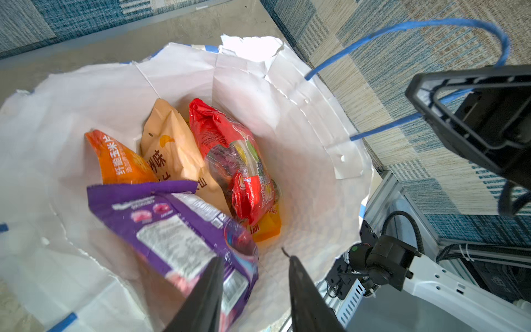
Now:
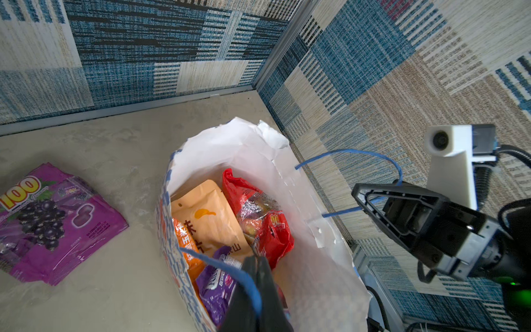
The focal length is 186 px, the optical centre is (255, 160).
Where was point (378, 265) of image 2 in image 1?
[412, 190]
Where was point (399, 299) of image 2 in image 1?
[435, 222]
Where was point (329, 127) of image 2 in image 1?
[354, 23]
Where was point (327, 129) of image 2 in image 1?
[352, 27]
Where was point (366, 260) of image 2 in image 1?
[399, 186]
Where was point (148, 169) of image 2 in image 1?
hidden
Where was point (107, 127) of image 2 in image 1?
[76, 60]
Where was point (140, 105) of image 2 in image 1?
[111, 30]
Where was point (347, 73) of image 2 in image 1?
out of view
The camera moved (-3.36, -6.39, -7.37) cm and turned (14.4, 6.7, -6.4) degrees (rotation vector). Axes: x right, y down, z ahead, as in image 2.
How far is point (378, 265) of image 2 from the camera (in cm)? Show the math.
Match in image 1: (412, 190)
Lens distortion: small, but non-square pixels can throw off triangulation
Estimated depth ≈ 69.0 cm
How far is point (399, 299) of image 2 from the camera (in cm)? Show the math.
Match in image 1: (435, 222)
Lens distortion: small, but non-square pixels can throw off triangulation
Estimated depth ≈ 67.5 cm
